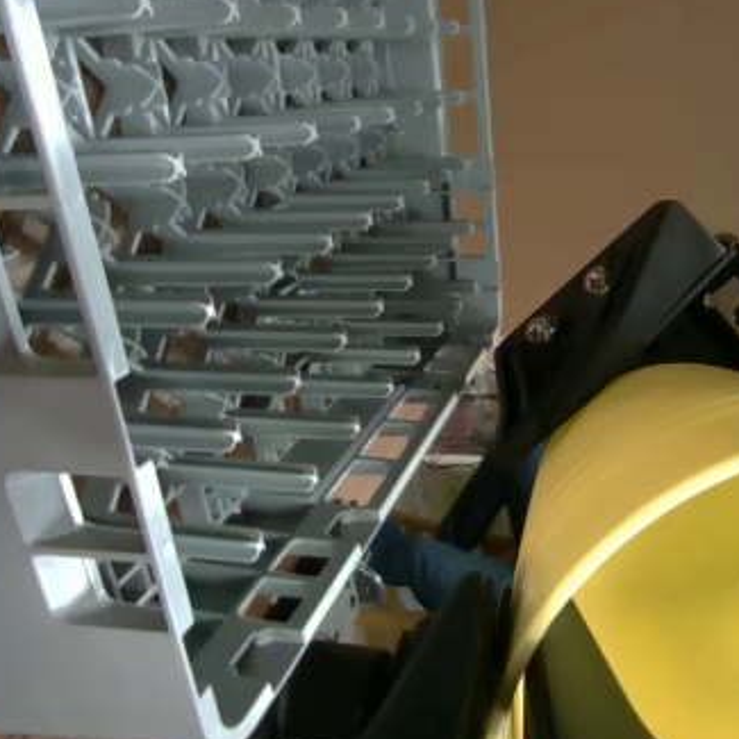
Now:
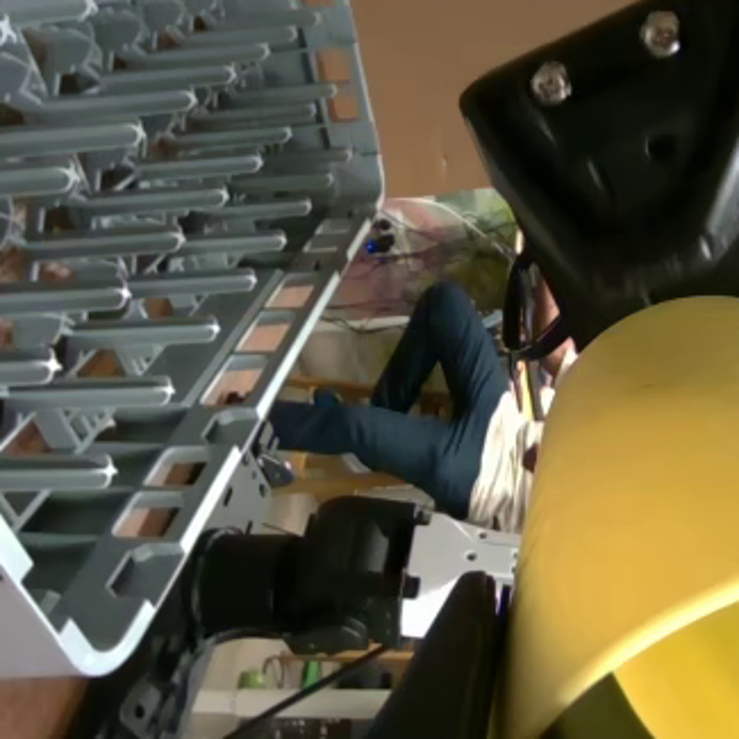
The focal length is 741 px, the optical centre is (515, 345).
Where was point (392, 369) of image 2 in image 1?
[459, 507]
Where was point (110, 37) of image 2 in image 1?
[299, 165]
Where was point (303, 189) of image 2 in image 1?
[430, 314]
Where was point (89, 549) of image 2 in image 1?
[216, 626]
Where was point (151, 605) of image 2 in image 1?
[271, 690]
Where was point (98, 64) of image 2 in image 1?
[285, 186]
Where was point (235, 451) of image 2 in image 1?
[357, 549]
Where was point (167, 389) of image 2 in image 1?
[312, 477]
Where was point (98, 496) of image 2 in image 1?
[228, 577]
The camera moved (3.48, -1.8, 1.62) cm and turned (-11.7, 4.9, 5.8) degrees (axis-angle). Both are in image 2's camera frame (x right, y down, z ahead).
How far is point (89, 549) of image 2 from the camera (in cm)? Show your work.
In image 1: (216, 626)
Lens distortion: small
Corrected for the turn = (216, 626) rotated by (11.7, -4.9, -5.8) degrees = (182, 501)
Shift in x = 182 - 89 = 93 px
Pixels from centre = 182 - 515 = -333 px
Depth = (focal length · move right - pixels from centre · move ahead) / shift = (741 · 3.48 - (-333) · 1.62) / 93 = (2578.68 - (-539.46)) / 93 = 3118.14 / 93 = 33.5 cm
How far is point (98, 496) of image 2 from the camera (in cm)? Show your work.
In image 1: (228, 577)
Lens distortion: small
Corrected for the turn = (228, 577) rotated by (11.7, -4.9, -5.8) degrees = (185, 454)
Shift in x = 185 - 98 = 87 px
Pixels from centre = 185 - 515 = -330 px
Depth = (focal length · move right - pixels from centre · move ahead) / shift = (741 · 3.48 - (-330) · 1.62) / 87 = (2578.68 - (-534.6)) / 87 = 3113.28 / 87 = 35.8 cm
